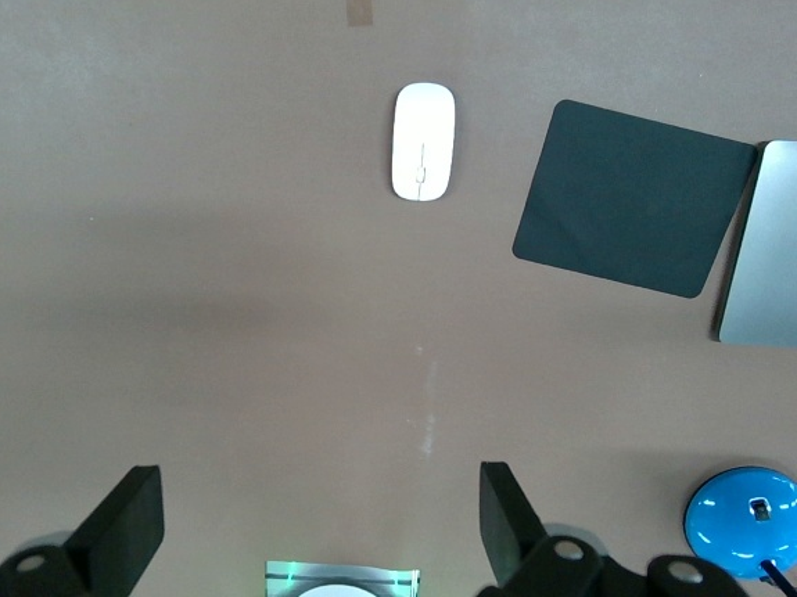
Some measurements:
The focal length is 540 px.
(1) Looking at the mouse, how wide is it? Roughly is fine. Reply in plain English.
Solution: The mouse has a width of 2 inches.
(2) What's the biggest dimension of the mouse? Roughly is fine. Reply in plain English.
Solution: Taking its longest dimension, the mouse measures about 4 inches.
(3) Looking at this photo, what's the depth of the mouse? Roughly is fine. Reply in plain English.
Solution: The estimated depth of the mouse from the camera is 20 inches.
